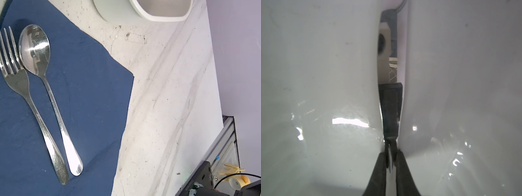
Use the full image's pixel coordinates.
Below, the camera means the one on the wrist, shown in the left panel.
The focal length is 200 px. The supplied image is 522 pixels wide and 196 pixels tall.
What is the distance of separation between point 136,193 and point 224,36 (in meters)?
0.472

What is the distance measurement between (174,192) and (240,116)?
0.377m

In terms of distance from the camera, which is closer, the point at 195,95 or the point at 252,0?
the point at 195,95

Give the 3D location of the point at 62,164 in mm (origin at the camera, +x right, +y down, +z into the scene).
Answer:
(-77, 70, 220)

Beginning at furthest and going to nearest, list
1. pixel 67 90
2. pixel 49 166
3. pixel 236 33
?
pixel 236 33, pixel 67 90, pixel 49 166

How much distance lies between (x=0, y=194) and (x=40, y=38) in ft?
0.468

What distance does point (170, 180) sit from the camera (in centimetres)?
41.3

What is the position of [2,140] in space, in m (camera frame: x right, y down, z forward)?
(-0.119, 0.037, 0.168)

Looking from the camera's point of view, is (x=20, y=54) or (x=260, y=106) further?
(x=260, y=106)

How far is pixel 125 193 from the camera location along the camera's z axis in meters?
0.310

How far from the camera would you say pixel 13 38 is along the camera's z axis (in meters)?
0.171

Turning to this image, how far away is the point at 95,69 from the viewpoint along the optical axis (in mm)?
262

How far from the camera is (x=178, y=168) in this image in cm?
44.0

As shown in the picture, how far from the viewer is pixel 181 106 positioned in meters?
0.454

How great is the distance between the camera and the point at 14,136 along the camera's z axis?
0.581 feet

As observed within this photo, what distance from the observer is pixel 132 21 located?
0.261 meters

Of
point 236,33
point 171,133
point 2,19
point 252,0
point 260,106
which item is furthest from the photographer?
point 260,106

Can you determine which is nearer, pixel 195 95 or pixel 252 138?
pixel 195 95

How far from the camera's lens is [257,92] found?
0.648 m

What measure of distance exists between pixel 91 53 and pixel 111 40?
0.158 feet

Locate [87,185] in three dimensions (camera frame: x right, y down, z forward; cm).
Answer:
(-5.4, 10.1, 24.9)

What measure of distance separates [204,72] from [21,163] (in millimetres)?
470

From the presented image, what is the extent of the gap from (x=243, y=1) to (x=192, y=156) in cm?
37.2
